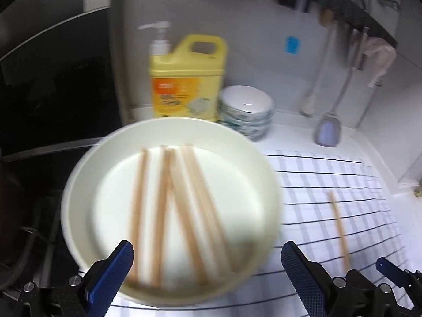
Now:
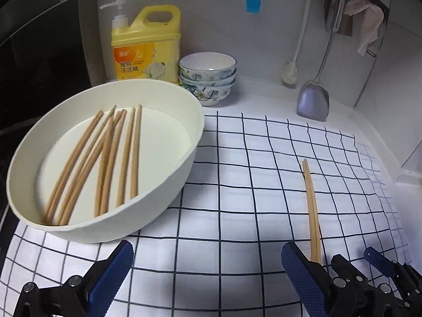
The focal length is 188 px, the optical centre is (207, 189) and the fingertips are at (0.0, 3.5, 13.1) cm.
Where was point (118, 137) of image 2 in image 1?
[182, 181]
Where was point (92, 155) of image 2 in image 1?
[159, 196]
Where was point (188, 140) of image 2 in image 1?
[247, 183]
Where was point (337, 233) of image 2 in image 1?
[358, 248]
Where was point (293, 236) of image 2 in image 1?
[330, 256]
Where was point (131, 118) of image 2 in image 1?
[186, 158]
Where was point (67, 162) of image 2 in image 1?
[131, 202]
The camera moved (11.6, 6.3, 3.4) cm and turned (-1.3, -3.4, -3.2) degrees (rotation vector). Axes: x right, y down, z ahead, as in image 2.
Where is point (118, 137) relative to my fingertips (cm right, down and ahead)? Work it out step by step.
Match in image 1: (182, 181)
Lens distortion: too large to triangulate
Depth ≈ 26.1 cm
Right of the camera ≈ -14.0 cm
Down from the camera ≈ -8.1 cm
Offset = (right, down, depth) - fingertips = (-14.0, -8.1, 26.1) - (0.0, 3.5, 13.1) = (-14.0, -11.6, 13.0) cm
Between the fingers? no
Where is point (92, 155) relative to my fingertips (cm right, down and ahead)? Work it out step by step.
Match in image 1: (159, 196)
Lens distortion: too large to triangulate
Depth ≈ 23.4 cm
Right of the camera ≈ -16.9 cm
Down from the camera ≈ -4.9 cm
Offset = (right, down, depth) - fingertips = (-16.9, -4.9, 23.4) - (0.0, 3.5, 13.1) = (-16.9, -8.4, 10.3) cm
Between the fingers? no
